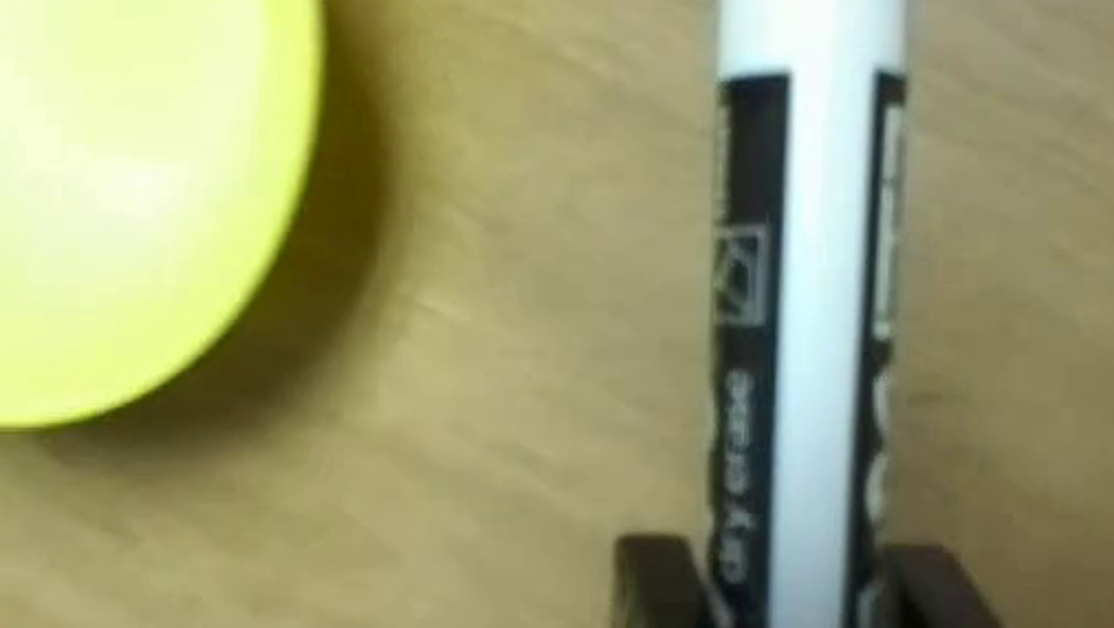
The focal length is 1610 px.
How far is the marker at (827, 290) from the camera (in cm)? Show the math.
Real size ~ 1.6 cm
Edge pixels: (713, 287), (894, 293)
Size in the image = sqrt((894 - 713)**2 + (293 - 287)**2) = 181 px
Depth = focal length * real size / size in the image = 1610 * 1.6 / 181 = 14.2 cm
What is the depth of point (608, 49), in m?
0.352
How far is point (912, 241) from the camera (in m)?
0.344
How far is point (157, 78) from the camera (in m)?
0.389
